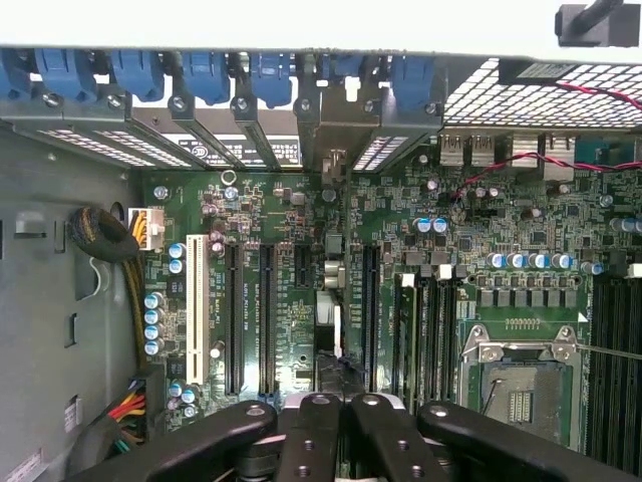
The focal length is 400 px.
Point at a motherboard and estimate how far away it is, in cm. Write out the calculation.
Position in the image: (457, 285)
Edges: (147, 279), (592, 301)
Size in pixels = √((592 - 147)² + (301 - 279)²) = 446 px
Physical size ≈ 27.4 cm
Depth = focal length · physical size / size in pixels = 400 · 27.4 / 446 = 24.6 cm
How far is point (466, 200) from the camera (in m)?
0.238
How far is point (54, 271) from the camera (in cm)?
16.7
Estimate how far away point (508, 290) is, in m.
0.238
